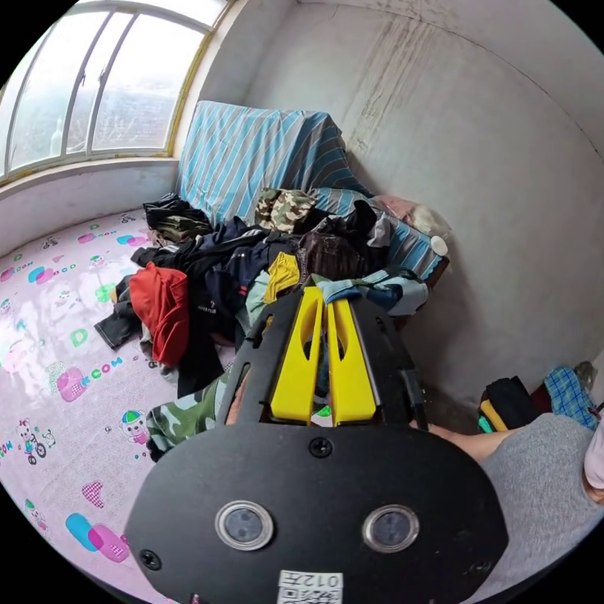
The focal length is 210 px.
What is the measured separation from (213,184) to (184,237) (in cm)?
52.9

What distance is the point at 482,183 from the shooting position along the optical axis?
107.1cm

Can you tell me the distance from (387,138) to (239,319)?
5.837 feet

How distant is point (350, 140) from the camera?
1.462 meters

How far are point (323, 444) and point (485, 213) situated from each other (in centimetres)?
195.6

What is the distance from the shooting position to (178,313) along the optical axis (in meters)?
0.736

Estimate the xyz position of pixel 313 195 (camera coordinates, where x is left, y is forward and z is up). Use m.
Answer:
(-0.061, 1.152, 0.642)

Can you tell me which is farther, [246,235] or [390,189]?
[390,189]

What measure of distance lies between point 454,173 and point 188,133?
8.152 feet

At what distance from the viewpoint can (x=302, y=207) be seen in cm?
99.1

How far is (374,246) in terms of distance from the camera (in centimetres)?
101.0

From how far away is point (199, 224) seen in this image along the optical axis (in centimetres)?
144.1

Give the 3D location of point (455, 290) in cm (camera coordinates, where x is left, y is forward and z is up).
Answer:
(-134.1, 151.7, 8.1)

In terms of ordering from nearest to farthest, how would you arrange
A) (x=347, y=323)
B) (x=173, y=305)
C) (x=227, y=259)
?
(x=347, y=323)
(x=173, y=305)
(x=227, y=259)

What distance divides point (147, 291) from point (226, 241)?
47.8 cm

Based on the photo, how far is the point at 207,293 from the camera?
86.7cm

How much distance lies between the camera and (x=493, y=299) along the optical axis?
4.464 feet

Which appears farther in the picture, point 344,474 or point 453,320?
point 453,320

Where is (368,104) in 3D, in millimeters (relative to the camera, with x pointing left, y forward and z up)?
(-556, 1242, 1725)

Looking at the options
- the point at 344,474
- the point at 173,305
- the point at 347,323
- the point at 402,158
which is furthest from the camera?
the point at 402,158

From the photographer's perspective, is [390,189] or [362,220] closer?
[362,220]

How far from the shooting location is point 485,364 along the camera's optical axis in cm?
161.5

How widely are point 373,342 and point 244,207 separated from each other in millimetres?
1500
